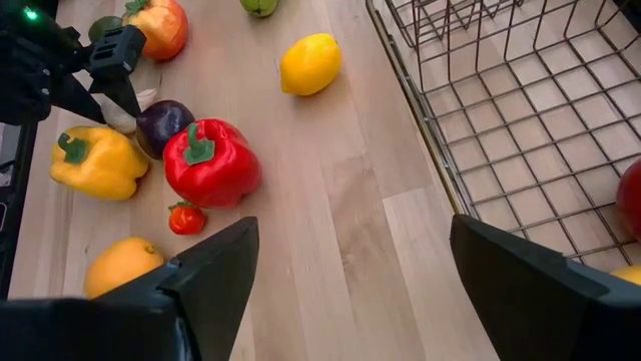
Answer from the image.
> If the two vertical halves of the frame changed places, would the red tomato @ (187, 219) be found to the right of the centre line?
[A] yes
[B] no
[A] yes
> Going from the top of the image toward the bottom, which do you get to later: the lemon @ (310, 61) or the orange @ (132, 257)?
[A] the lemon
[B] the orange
[B] the orange
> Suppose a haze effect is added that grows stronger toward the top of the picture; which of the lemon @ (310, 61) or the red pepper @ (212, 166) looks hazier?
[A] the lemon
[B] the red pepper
[A] the lemon
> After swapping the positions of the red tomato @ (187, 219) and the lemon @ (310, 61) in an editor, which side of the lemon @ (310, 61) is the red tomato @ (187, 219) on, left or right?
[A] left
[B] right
[B] right
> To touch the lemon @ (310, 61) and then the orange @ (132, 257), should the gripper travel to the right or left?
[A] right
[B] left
[B] left
